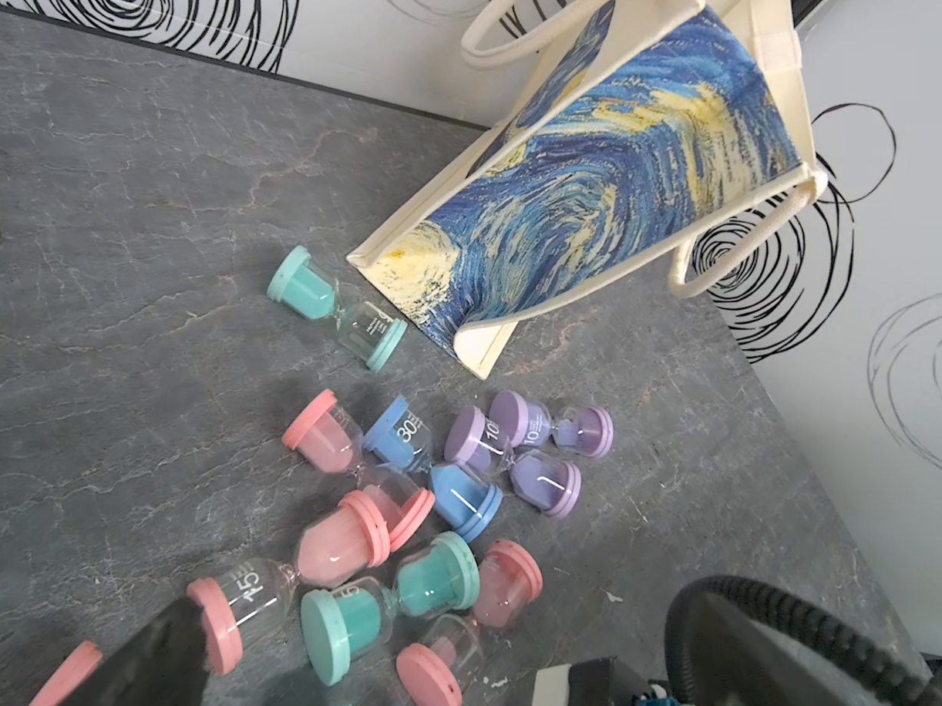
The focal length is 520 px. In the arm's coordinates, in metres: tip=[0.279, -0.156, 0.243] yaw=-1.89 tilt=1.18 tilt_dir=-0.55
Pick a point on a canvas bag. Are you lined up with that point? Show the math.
Canvas bag: at (657, 133)
Spot straight below the gripper: (212, 693)
Offset right in the picture ≈ 0.163 m
Offset up in the picture ≈ 0.274 m
Picture right, in the arm's axes = (cos(yaw), sin(yaw)) = (cos(-1.89), sin(-1.89)) = (-0.314, -0.949)
Picture up, in the arm's axes = (-sin(yaw), cos(yaw)) = (0.949, -0.314)
Move = offset right * picture right + offset up * picture up = 0.163 * (-0.314, -0.949) + 0.274 * (0.949, -0.314) = (0.209, -0.241) m
Target = tip + move = (0.279, -0.156) + (0.209, -0.241) = (0.488, -0.397) m
Length of the move = sqrt(0.209^2 + (-0.241)^2) = 0.319 m
Lined up (within 0.02 m)? 0.319 >= 0.02, so no
